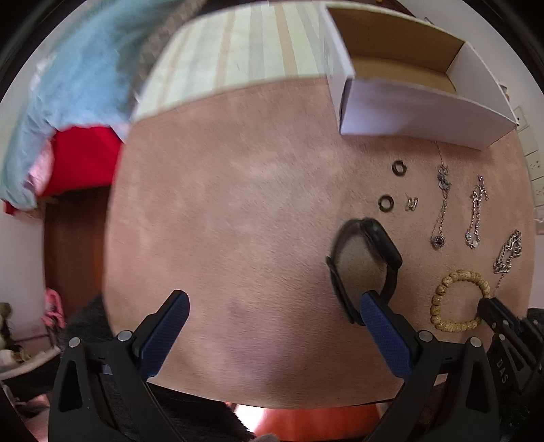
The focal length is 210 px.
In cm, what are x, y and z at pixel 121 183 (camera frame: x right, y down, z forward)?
(-18.0, -5.6, 19.5)

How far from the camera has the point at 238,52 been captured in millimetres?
185

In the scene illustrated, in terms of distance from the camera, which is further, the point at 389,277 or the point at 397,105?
the point at 389,277

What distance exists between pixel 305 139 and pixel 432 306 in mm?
181

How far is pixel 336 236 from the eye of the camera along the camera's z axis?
15.1 centimetres

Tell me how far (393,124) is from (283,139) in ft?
0.31

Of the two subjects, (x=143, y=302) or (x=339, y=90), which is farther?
(x=143, y=302)

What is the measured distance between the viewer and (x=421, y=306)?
0.13 metres

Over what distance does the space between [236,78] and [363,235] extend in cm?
20.3

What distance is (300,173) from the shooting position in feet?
0.53

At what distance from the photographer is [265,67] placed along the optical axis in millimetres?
176

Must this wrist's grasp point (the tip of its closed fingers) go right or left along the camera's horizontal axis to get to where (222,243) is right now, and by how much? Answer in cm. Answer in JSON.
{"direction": "left", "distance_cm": 4.1}

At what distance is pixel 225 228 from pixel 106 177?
0.56 m

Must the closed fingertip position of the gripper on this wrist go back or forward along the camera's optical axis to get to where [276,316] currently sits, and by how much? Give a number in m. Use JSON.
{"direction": "forward", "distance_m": 0.023}

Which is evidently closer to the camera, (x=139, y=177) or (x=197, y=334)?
(x=197, y=334)

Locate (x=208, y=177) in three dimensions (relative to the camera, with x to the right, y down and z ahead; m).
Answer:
(-0.057, -0.047, 0.174)

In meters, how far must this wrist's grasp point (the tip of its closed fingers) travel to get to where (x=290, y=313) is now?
0.04

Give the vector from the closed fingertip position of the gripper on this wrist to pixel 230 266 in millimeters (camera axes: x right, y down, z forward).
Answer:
(-34, -6, 33)

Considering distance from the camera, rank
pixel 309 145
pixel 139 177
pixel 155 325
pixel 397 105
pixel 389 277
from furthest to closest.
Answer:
pixel 139 177 → pixel 309 145 → pixel 389 277 → pixel 397 105 → pixel 155 325

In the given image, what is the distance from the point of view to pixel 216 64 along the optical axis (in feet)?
0.62

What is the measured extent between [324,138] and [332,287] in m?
0.12

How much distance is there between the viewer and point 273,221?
16.0 centimetres

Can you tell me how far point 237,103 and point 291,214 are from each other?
125 millimetres

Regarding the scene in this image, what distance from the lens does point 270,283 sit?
6.17 inches

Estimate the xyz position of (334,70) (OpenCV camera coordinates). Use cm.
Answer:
(4.5, -11.8, 11.6)

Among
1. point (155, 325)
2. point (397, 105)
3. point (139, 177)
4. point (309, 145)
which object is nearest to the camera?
point (155, 325)

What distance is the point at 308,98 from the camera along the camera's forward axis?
0.540 ft
